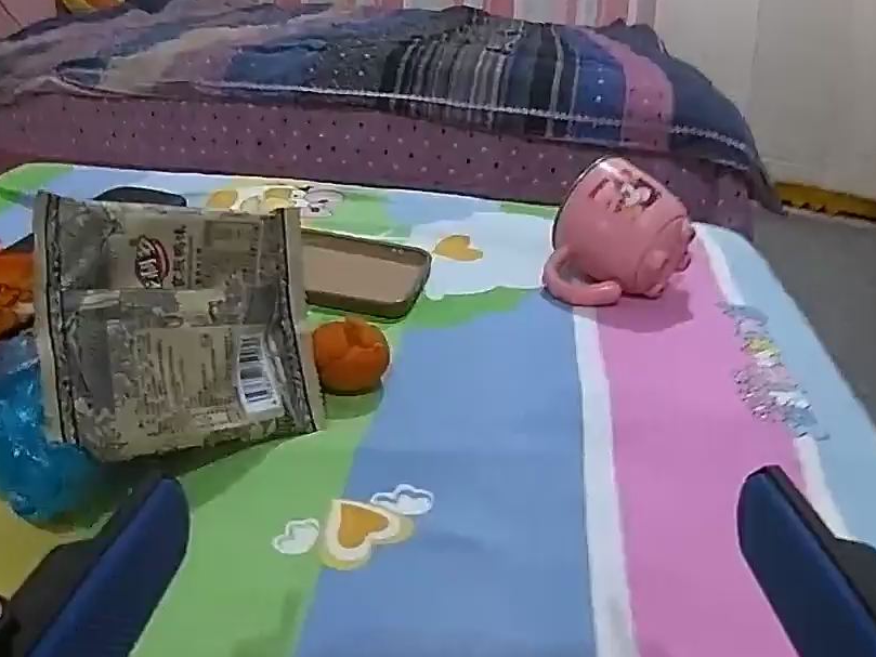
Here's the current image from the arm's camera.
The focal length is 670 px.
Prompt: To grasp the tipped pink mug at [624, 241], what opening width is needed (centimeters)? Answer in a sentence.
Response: From the image, the width of the tipped pink mug at [624, 241] is estimated at 8.6 centimeters.

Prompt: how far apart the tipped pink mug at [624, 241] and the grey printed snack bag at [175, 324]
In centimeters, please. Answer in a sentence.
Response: The 3D distance between the tipped pink mug at [624, 241] and the grey printed snack bag at [175, 324] comes to 26.6 centimeters.

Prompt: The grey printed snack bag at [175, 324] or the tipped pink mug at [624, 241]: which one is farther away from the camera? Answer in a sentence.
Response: Of the two, the grey printed snack bag at [175, 324] and the tipped pink mug at [624, 241], the farther is the tipped pink mug.

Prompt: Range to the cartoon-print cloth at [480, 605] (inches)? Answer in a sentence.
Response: The z-distance from the camera to the cartoon-print cloth at [480, 605] is 8.1 inches.

